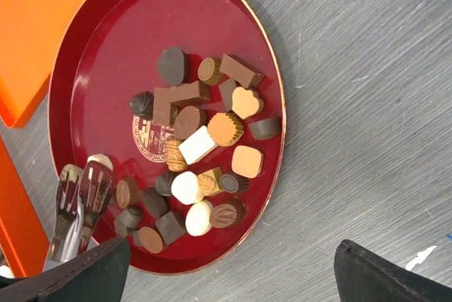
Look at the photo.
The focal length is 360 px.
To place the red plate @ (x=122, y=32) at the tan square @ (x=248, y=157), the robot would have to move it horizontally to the right in the image.
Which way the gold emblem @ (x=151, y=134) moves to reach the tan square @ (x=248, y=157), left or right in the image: right.
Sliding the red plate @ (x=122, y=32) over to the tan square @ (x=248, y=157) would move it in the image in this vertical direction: down.
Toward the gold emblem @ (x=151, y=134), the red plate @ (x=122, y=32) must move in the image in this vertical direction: down.
